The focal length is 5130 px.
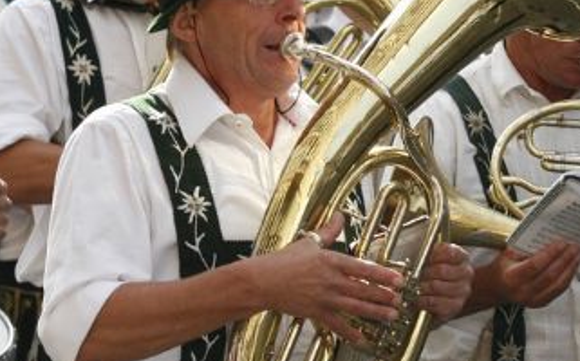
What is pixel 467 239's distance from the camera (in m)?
9.13

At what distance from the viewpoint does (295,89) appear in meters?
9.21

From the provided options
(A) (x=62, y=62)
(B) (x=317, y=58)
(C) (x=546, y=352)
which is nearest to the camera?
(B) (x=317, y=58)

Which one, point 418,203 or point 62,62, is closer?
point 418,203

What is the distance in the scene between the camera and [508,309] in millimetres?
9994

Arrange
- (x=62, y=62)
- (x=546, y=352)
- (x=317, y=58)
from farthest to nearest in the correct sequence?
(x=62, y=62), (x=546, y=352), (x=317, y=58)

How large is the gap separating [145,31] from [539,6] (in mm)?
3282

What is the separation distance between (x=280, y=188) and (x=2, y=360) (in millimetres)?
3748

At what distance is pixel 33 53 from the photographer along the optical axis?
12149mm

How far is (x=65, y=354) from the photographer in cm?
835

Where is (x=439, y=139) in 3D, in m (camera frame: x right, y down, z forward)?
(0.30, -0.08, 10.21)

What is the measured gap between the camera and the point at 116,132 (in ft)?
28.2

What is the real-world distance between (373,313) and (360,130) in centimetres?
36

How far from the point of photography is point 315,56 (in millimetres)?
8248

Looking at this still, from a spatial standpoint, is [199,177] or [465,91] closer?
[199,177]

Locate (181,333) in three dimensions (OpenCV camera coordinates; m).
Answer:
(-0.17, 0.24, 8.21)

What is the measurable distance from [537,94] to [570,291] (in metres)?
0.48

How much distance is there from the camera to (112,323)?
8249 millimetres

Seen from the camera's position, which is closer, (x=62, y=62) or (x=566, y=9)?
(x=566, y=9)

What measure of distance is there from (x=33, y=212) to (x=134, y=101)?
4.07 m

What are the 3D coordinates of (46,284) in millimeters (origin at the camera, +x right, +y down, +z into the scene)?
(-407, 173, 8554)

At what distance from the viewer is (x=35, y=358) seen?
40.7 feet

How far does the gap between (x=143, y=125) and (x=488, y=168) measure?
5.00ft
